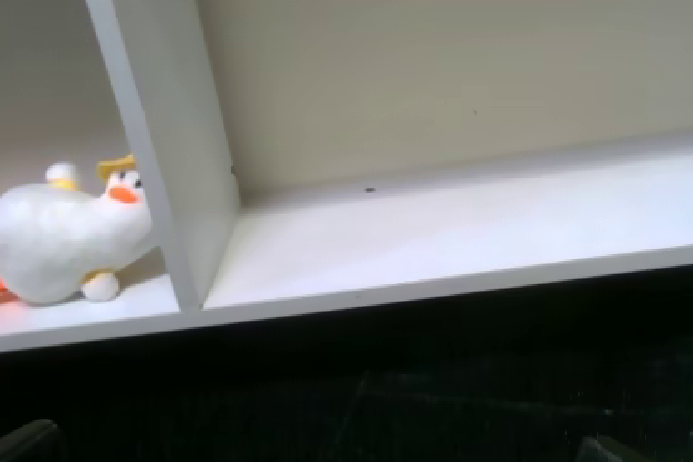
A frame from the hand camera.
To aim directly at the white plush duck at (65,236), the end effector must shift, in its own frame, down.
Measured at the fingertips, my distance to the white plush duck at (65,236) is 0.28 metres.
